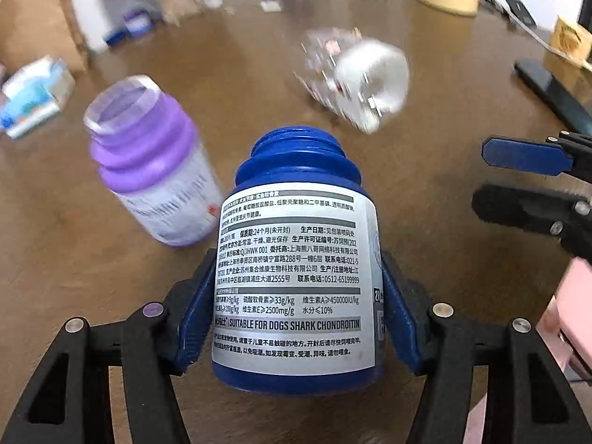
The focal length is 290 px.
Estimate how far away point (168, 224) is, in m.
0.157
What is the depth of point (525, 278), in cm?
14.3
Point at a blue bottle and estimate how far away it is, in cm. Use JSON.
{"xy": [298, 296], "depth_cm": 7.7}
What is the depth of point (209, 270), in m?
0.097
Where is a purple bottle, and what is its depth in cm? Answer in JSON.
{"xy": [147, 149], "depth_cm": 12.5}
